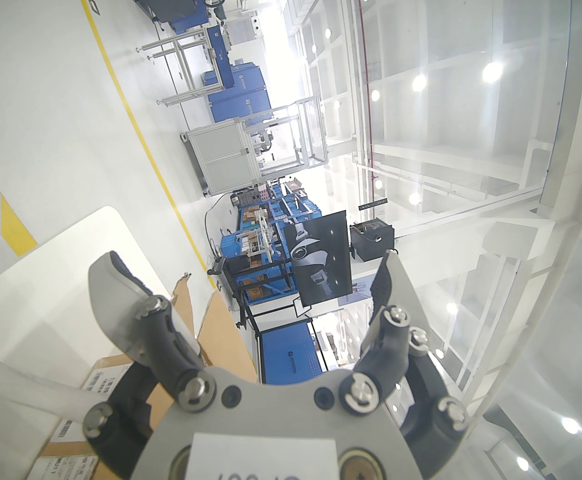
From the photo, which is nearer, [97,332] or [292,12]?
[97,332]

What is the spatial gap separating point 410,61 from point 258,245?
538.8 cm

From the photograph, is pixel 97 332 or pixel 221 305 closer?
pixel 97 332

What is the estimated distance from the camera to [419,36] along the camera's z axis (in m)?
4.049

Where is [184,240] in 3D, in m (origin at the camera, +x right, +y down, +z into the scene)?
(-0.957, -0.032, 2.220)

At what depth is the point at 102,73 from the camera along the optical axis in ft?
4.863

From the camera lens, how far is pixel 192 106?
4079 mm

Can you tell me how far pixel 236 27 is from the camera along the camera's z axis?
685.2 cm

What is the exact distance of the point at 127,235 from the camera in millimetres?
464

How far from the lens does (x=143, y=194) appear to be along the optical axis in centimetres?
168.4

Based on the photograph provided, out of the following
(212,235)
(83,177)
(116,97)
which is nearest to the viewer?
(83,177)

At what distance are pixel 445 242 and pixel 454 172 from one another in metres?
1.661

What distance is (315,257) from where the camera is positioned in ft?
9.412

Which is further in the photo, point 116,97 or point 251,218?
point 251,218

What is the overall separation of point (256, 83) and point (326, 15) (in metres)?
3.333

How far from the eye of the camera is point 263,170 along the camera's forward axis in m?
3.819

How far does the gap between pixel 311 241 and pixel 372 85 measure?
5.828 m

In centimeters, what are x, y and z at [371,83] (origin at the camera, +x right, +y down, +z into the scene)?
(260.0, -445.3, 581.1)

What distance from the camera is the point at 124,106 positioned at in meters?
1.704

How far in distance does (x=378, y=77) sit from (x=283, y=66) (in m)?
3.677

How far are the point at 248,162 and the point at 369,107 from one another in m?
5.170

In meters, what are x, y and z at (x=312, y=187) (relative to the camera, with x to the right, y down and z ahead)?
(1.265, -2.046, 7.963)

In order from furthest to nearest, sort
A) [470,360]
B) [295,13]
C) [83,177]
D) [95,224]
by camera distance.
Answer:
[295,13] > [470,360] > [83,177] > [95,224]
